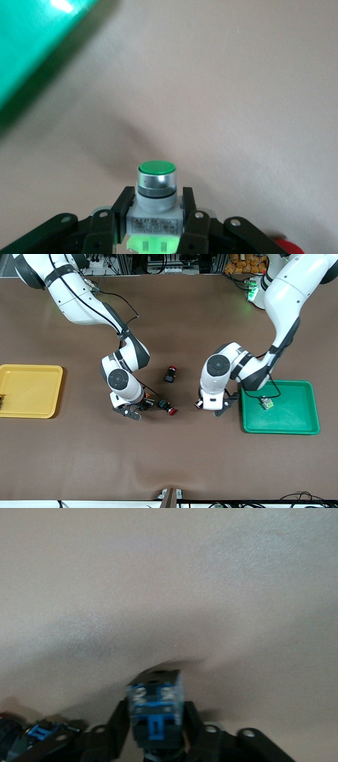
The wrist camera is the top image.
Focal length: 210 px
Prompt: camera distance: the green button at (156, 168) less than the point at (278, 72)?
Response: yes

Prompt: Find the real distance, not the image one, between the green button at (156, 168) and the point at (206, 205). (in centimeters) Leave out the unit.
Response: 12.1

Prompt: If I'm looking through this camera, how far away is the point at (206, 205), in centimeters? Leave out the unit.
Response: 23.1

Prompt: How far do you reckon the point at (45, 52) is from the point at (290, 97), in centimeters? Leave out the unit.
Response: 25.3

Prompt: Find the distance between the point at (45, 52) and the camera. (in centimeters) Leave out the unit.
Response: 19.3

Prompt: Tell me the distance from the camera to the point at (13, 15). (in centimeters) Leave out the unit.
Response: 20.8

Prompt: What's the front-to-back distance from the point at (78, 223) to the point at (321, 60), relative to the camera, in centimeters? Leave out the unit.
Response: 10.6

